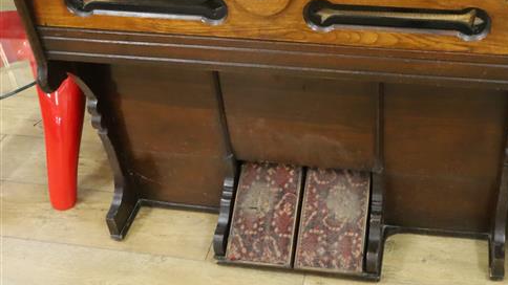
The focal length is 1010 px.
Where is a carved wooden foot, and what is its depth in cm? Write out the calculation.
Position in the image: (375, 229)
Opposite edges: (375, 279), (377, 173)
Size in the image = √((377 − 375)² + (279 − 173)²) = 106 px
Physical size ≈ 24.7 cm
Depth = focal length × physical size / size in the image = 1010 × 24.7 / 106 = 235.3 cm
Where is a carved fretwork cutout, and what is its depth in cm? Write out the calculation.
Position in the image: (398, 20)
Opposite edges: (303, 14), (488, 24)
Size in the image = √((488 − 303)² + (24 − 14)²) = 185 px
Physical size ≈ 35.5 cm
Depth = focal length × physical size / size in the image = 1010 × 35.5 / 185 = 193.8 cm
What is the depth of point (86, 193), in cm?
266.9
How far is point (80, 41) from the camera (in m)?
2.096
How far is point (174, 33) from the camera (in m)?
2.040
